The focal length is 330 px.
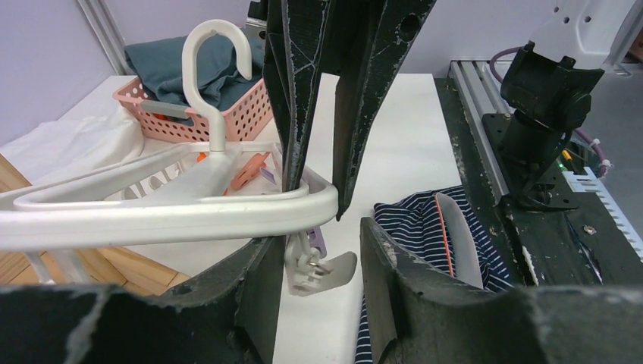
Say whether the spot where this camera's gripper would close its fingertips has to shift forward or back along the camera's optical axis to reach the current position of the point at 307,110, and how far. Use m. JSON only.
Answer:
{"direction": "back", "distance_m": 0.020}

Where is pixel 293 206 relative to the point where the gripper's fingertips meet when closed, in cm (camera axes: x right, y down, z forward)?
(-1.0, -1.0, -3.3)

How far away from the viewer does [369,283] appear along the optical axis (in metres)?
0.11

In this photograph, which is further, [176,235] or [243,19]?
[243,19]

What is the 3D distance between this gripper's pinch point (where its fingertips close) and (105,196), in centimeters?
12.6

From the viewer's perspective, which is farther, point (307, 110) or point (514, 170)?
point (514, 170)

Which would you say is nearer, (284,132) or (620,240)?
(284,132)

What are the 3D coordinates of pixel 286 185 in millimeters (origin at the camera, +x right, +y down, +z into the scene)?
(-17, 1, 139)

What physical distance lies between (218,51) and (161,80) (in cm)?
11.0

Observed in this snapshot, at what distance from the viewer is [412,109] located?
1.868 feet

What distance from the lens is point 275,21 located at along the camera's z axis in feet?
0.47

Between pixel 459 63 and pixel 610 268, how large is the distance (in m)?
0.49

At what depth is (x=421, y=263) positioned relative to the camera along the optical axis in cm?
9.3

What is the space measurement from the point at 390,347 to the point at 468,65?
0.71 metres

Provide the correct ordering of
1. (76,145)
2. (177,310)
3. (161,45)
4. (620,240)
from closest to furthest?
1. (177,310)
2. (620,240)
3. (76,145)
4. (161,45)

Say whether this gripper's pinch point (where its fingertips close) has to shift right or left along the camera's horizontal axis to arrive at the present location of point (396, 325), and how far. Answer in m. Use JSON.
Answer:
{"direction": "right", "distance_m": 0.017}

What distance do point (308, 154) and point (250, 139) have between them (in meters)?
0.10

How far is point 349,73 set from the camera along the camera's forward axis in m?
0.14

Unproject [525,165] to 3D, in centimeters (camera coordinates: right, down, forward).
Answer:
(26.1, -2.2, 43.0)

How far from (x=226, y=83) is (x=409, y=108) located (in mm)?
310

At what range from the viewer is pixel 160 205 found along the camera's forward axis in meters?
0.11

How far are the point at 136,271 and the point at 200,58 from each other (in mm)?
373

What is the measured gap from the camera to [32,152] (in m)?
0.50

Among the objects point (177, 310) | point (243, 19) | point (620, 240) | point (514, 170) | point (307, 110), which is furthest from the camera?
point (243, 19)

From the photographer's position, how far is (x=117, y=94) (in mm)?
488

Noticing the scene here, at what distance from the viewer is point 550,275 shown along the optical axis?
0.33 meters

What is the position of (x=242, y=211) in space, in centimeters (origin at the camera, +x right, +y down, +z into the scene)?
(-2.9, 1.0, 11.1)
